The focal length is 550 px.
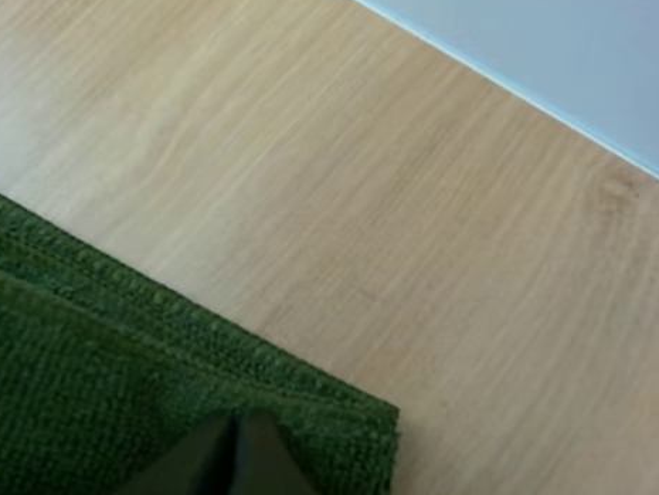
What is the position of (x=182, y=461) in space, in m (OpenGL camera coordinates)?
(-0.023, -0.034, -0.084)

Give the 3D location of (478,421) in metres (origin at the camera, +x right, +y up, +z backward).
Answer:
(0.036, -0.042, -0.131)

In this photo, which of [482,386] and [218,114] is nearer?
[482,386]

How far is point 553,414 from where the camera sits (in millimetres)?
132

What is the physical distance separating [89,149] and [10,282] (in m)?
0.06

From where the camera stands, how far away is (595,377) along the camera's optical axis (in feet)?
0.44

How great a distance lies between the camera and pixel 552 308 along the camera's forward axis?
14.2cm

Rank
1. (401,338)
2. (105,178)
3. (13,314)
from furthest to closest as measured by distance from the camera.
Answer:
(105,178)
(401,338)
(13,314)

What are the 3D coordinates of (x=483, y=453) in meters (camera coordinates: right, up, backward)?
(0.037, -0.049, -0.129)

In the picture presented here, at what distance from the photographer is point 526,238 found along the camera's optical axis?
0.489 feet

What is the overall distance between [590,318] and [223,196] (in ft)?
0.34

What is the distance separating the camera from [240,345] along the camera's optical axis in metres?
0.13

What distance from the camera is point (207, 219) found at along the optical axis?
6.06 inches

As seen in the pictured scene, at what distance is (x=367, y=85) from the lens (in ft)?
0.56

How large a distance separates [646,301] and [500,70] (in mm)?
77

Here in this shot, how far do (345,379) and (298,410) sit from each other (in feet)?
0.07

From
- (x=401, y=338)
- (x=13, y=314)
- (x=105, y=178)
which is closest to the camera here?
(x=13, y=314)

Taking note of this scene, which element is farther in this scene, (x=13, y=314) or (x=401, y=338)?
(x=401, y=338)

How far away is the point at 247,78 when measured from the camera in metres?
0.17

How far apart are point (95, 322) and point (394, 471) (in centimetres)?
7.8

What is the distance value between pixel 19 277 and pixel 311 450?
3.28 inches

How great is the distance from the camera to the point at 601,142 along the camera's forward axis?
158mm

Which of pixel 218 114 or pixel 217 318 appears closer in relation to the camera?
pixel 217 318
